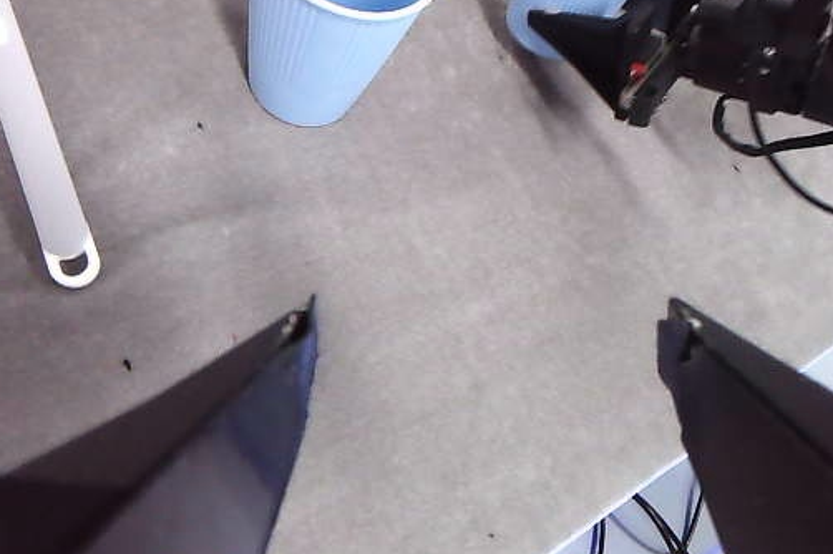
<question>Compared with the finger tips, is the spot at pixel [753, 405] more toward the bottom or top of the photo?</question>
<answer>bottom</answer>
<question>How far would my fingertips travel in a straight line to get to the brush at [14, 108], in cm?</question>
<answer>28.4</answer>
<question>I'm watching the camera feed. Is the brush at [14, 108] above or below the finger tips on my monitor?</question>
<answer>above</answer>
